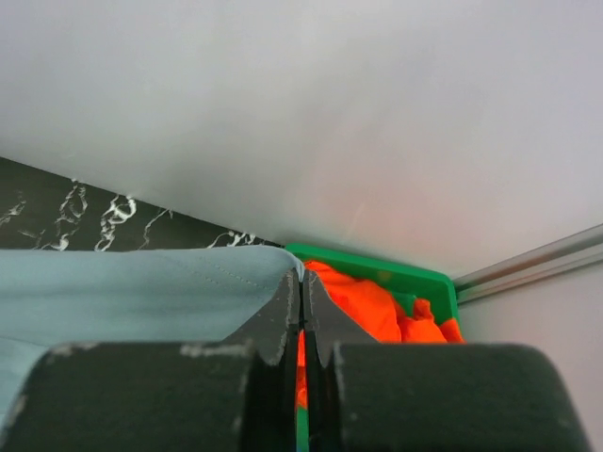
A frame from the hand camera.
- pixel (26,102) camera depth: 301mm.
- lens-to-pixel (546,198) distance: 325mm.
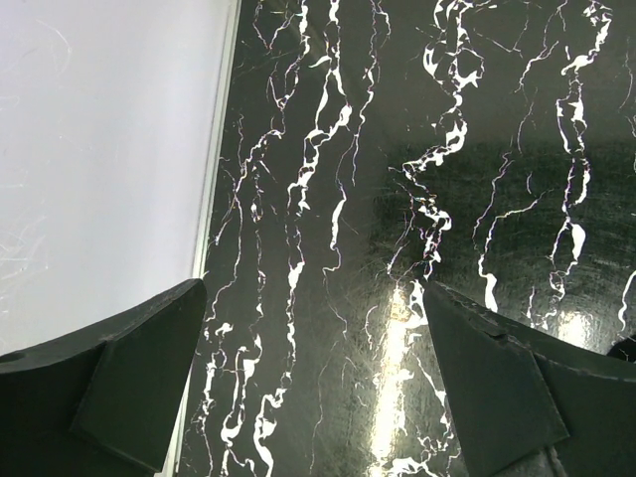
- pixel (329,152) camera depth: 378mm.
- lens-to-pixel (564,319) distance: 295mm.
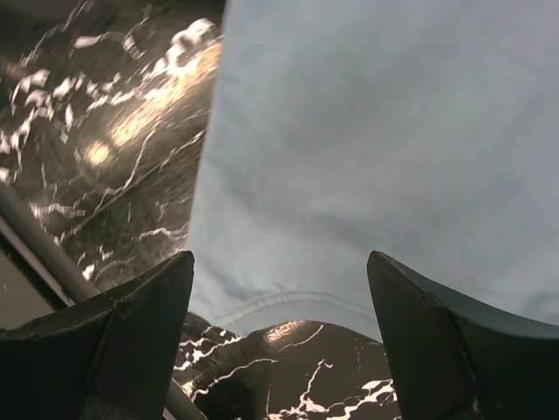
- pixel (204,87) camera depth: 244mm.
- lens-to-pixel (411,18) distance: 226mm.
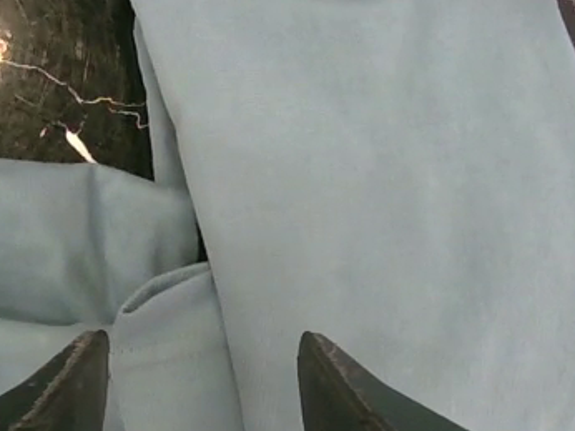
- pixel (494,260) camera depth: 221mm.
- lens-to-pixel (241,391) distance: 194mm.
